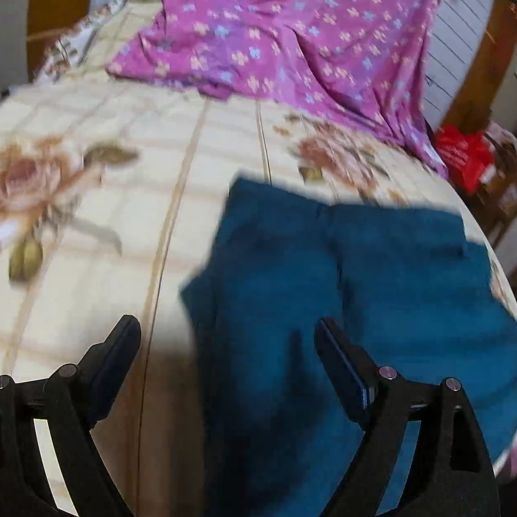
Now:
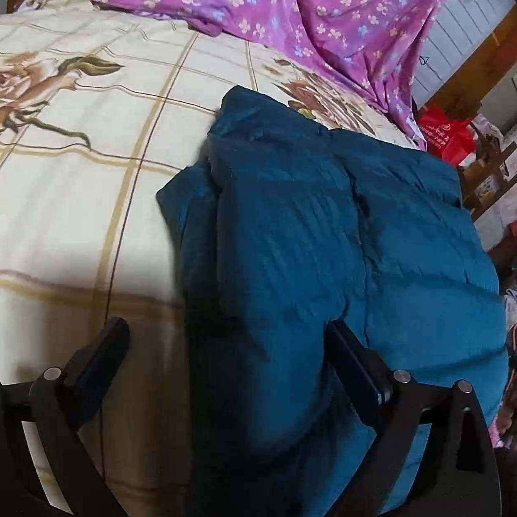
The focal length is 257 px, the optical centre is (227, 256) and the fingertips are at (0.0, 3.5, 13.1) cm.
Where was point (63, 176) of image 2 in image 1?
[102, 274]
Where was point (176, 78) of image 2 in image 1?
[191, 162]
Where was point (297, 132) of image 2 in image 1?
[295, 220]
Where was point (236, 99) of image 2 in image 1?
[239, 193]
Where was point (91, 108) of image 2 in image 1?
[118, 205]
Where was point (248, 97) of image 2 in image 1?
[249, 190]
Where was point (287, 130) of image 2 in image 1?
[285, 220]
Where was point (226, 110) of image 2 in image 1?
[230, 206]
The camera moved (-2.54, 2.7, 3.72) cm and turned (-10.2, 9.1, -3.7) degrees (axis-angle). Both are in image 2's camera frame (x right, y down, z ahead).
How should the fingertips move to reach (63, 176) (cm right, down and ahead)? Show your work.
Match in image 1: (102, 274)
Lens distortion: too large to triangulate
Depth by eye: about 13.6 cm
Right of the camera: about -10.7 cm
Down from the camera: about -5.2 cm
Offset = (right, down, depth) - fingertips = (-10.7, -5.2, 13.6) - (0.0, 3.5, 13.1) = (-10.7, -8.7, 0.5) cm
Between the fingers? no
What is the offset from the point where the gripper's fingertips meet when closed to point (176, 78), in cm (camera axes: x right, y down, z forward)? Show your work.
Match in image 1: (191, 162)
Lens distortion: too large to triangulate
Depth by eye: about 23.7 cm
Right of the camera: about -5.8 cm
Down from the camera: about -20.2 cm
Offset = (right, down, depth) - fingertips = (-5.8, -20.2, 23.7) - (0.0, 3.5, 13.1) = (-5.8, -23.7, 10.6) cm
Between the fingers? no
